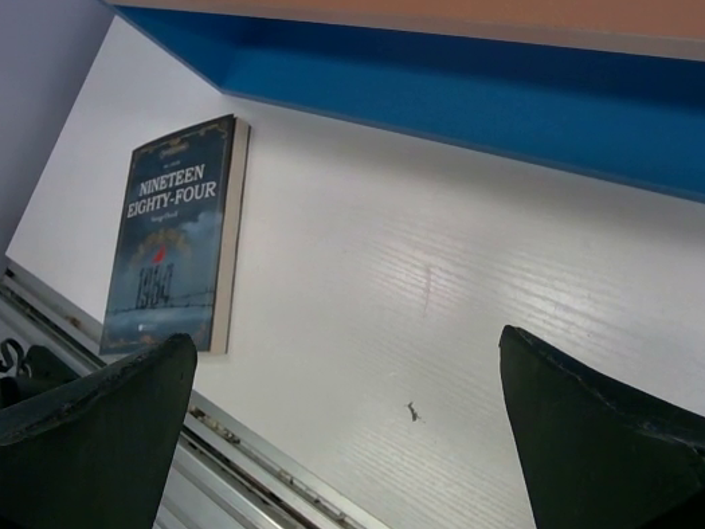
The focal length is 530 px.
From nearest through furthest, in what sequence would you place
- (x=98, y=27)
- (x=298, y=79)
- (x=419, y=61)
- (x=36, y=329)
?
(x=419, y=61)
(x=298, y=79)
(x=36, y=329)
(x=98, y=27)

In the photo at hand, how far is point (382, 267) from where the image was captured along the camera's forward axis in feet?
1.24

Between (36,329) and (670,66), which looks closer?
(670,66)

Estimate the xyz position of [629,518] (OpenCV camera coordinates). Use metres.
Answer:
(0.041, 0.037, 0.076)

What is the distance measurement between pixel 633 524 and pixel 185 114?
0.54 meters

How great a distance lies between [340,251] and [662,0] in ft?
0.85

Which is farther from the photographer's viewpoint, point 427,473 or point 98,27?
point 98,27

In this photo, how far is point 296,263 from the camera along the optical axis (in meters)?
0.42

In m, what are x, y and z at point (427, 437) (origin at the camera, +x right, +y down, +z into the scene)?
(0.047, 0.108, 0.328)

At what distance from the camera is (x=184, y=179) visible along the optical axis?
1.570 ft

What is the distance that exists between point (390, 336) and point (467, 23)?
203 millimetres

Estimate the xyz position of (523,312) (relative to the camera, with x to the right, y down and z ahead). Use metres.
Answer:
(0.104, 0.029, 0.320)

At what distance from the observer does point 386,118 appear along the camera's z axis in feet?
1.32

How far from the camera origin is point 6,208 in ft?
2.20

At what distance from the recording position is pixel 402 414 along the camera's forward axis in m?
0.34

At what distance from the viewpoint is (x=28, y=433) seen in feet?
0.26

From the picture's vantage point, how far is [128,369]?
11.1 centimetres

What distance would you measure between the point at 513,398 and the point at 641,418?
0.179ft

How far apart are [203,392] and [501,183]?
282 millimetres

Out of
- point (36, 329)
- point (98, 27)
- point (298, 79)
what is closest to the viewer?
point (298, 79)

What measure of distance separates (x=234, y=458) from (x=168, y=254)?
18.3cm

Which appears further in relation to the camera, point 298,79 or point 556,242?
point 298,79

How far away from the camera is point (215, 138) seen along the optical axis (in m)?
0.47
